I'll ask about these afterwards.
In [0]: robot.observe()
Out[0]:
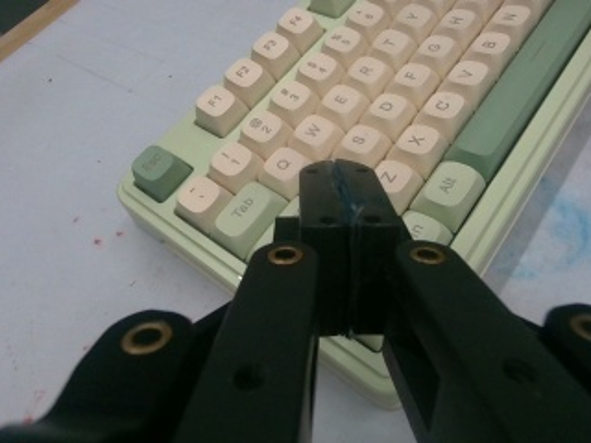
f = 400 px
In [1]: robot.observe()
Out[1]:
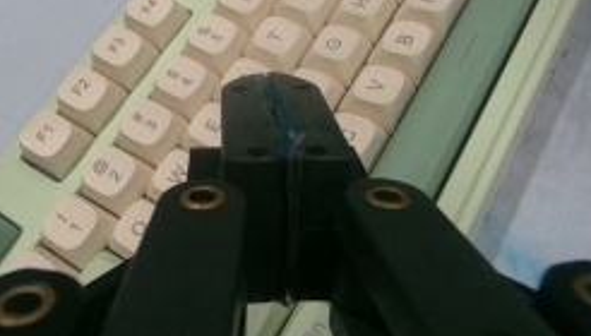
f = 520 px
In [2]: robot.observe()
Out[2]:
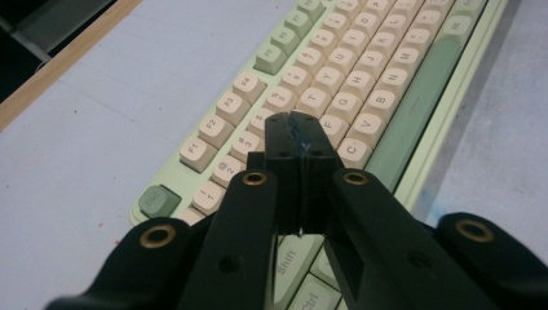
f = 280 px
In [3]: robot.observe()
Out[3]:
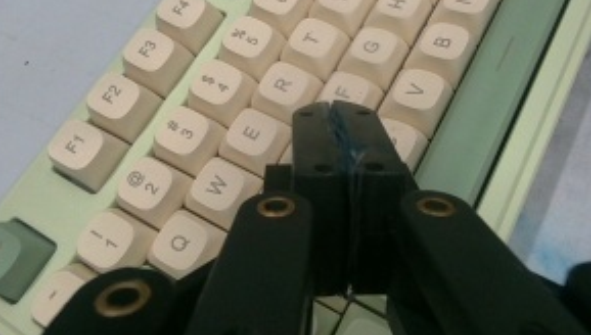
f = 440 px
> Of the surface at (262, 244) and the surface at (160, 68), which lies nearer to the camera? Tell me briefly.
The surface at (262, 244), it seems.
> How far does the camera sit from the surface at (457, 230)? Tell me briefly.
Approximately 7.1 cm.
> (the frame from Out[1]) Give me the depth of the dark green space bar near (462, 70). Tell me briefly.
Estimated at 15.7 cm.
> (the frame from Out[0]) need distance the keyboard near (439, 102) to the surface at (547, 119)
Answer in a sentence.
That's roughly 4.0 cm.
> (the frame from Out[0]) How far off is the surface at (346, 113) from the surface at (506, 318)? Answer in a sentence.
It's about 11.6 cm.
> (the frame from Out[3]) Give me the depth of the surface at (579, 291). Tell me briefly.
6.1 cm, roughly.
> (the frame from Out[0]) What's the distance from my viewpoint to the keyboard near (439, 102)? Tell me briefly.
Maybe 15.1 cm.
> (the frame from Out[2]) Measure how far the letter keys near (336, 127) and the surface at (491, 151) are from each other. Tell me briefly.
About 9.3 cm.
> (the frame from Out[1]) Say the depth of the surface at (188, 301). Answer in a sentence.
The depth is 5.6 cm.
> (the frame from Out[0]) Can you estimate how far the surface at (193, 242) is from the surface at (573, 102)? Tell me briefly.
Just about 15.4 cm.
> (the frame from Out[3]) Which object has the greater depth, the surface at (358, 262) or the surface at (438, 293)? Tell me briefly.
The surface at (358, 262), by depth.
